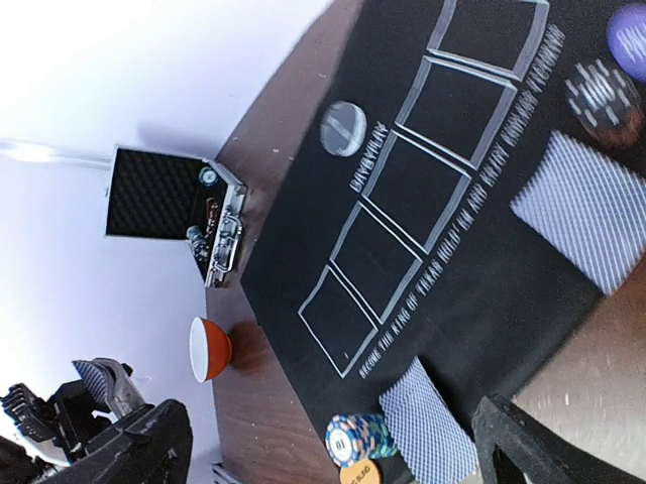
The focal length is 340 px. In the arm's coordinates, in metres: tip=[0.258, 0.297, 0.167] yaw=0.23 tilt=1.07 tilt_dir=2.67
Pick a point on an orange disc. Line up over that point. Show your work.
Orange disc: pixel (368, 471)
Where the gripper would land: (533, 350)
Offset right in the picture ≈ -0.145 m
Offset up in the picture ≈ -0.123 m
Picture right, in the arm's axes = (cos(yaw), sin(yaw)) = (cos(0.23), sin(0.23)) = (0.974, 0.228)
Picture up, in the arm's axes = (-sin(yaw), cos(yaw)) = (-0.228, 0.974)
Move = offset right × picture right + offset up × picture up = -0.145 × (0.974, 0.228) + (-0.123) × (-0.228, 0.974) = (-0.113, -0.153) m
Goal = tip + move = (0.258, 0.297) + (-0.113, -0.153) = (0.145, 0.144) m
Length of the move = √((-0.113)² + (-0.153)²) = 0.190 m
Lined up before the move (within 0.02 m)? 0.190 ≥ 0.02, so no
